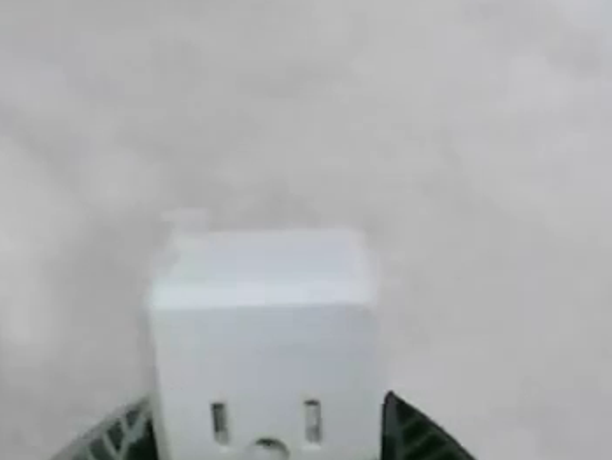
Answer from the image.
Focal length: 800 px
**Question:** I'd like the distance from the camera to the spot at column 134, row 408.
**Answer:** 11.7cm

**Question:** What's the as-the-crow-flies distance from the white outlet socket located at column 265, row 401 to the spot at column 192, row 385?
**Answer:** 1.0cm

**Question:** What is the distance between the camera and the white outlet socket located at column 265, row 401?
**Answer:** 10.0cm

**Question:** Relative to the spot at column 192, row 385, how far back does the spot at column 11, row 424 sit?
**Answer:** 3.1cm

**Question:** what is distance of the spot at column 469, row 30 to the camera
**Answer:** 11.3cm

